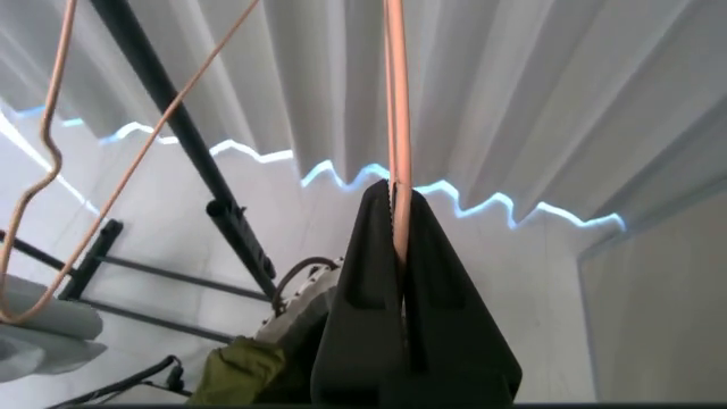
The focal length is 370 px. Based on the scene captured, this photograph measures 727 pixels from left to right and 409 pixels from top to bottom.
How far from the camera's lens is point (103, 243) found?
1205mm

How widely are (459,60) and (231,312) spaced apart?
94.7 cm

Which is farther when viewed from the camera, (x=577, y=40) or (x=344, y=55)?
(x=344, y=55)

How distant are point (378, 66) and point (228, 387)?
77.2 cm

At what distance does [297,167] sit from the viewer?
130.1cm

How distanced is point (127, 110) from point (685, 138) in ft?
5.760

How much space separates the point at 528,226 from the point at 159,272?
123.6 centimetres

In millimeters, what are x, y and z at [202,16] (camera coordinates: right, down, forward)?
(-389, -471, 905)

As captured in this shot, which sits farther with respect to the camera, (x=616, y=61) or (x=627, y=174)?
(x=627, y=174)

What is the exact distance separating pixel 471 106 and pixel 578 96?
24.5 cm

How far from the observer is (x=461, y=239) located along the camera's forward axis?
124.4cm

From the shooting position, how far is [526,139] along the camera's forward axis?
97.6 centimetres

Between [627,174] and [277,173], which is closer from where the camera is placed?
[627,174]

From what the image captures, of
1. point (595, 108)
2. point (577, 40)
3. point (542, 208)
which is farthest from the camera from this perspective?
point (542, 208)

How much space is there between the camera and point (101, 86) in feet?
4.189

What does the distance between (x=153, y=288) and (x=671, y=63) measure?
1.457 m

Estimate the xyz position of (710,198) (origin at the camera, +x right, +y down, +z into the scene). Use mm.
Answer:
(819, -19, 845)

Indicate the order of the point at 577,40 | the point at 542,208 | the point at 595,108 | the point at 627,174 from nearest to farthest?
1. the point at 577,40
2. the point at 595,108
3. the point at 627,174
4. the point at 542,208

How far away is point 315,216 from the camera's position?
50.49 inches

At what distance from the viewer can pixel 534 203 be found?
1.161m

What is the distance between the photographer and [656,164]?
0.991 m

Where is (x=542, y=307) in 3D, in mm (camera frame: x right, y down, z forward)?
(566, 313, 1133)

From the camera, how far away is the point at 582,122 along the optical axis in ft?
2.890
